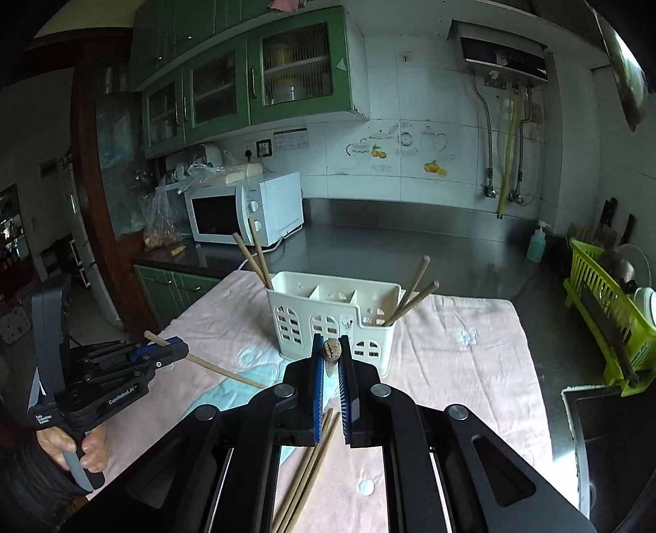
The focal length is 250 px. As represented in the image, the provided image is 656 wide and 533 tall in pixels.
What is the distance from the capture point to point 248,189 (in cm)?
82.4

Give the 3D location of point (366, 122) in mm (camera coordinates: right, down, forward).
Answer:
(168, -659, 906)

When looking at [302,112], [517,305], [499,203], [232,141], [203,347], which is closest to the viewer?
[203,347]

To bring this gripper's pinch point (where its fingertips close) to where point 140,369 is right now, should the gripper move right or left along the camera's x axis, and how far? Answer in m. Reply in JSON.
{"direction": "left", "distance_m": 0.160}

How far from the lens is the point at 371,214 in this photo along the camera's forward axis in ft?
3.555

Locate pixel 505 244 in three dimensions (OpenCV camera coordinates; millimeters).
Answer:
(777, -151, 894)

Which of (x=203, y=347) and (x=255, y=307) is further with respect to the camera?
(x=255, y=307)

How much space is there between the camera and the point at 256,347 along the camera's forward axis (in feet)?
1.513

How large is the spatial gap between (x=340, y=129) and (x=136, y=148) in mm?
1166

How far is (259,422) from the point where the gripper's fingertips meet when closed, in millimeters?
72

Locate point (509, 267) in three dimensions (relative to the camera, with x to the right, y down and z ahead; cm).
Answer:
(63.5, -3.9, 70.9)

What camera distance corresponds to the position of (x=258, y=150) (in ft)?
3.653

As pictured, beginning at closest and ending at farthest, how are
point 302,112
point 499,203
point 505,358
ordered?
1. point 505,358
2. point 302,112
3. point 499,203

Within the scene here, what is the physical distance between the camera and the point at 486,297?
57.1cm

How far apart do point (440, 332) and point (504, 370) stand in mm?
156

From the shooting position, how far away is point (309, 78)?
68.9 centimetres

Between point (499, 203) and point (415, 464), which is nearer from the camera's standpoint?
point (415, 464)

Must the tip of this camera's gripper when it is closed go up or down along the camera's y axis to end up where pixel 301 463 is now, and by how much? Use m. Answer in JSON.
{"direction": "down", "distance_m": 0.203}

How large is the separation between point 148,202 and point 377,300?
1.295 m

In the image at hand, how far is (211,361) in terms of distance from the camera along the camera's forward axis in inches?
16.82

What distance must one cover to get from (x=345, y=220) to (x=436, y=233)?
1.364ft

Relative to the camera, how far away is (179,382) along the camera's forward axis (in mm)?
376

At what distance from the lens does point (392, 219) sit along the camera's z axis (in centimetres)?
106.3

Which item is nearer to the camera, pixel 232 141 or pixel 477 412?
pixel 477 412

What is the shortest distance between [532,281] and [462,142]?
0.605 meters

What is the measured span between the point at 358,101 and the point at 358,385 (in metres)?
0.884

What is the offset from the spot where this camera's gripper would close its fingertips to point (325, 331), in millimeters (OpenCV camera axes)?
(-3, 41, 236)
